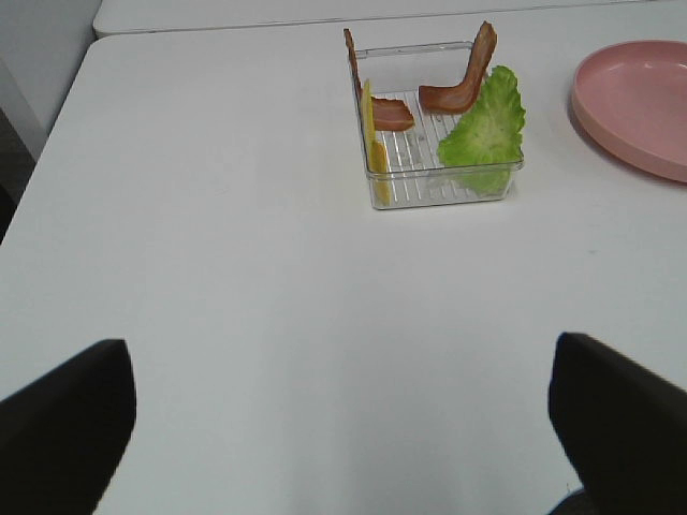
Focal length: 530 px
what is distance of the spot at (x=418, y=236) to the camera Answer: 46 cm
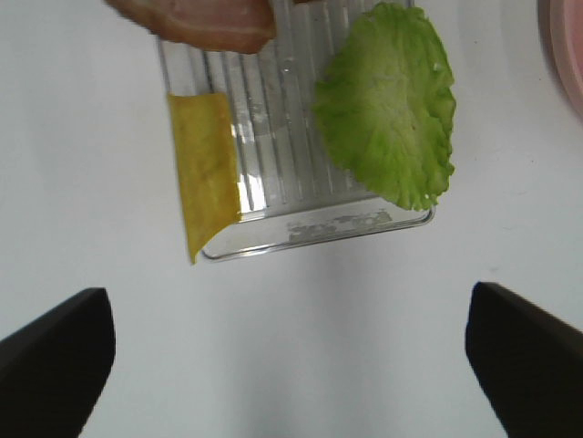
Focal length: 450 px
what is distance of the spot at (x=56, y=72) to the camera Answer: 28 cm
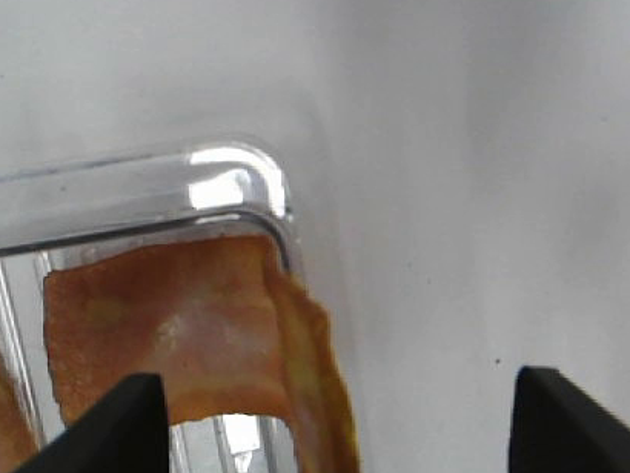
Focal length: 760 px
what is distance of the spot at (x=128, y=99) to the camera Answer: 17 cm
